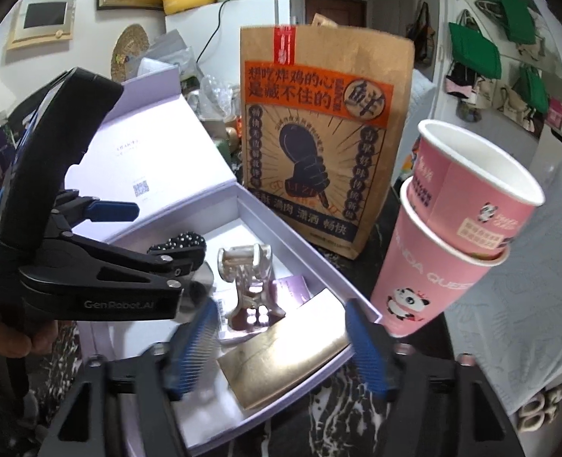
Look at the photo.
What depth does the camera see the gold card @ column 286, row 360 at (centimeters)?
About 14.1 centimeters.
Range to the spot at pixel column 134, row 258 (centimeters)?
The depth is 10.8 centimeters.
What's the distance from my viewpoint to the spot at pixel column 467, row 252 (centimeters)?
9.5 centimeters or so.
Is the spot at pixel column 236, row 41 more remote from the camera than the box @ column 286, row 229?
Yes
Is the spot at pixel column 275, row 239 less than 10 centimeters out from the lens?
No
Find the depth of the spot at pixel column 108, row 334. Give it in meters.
It's roughly 0.184 meters from the lens.
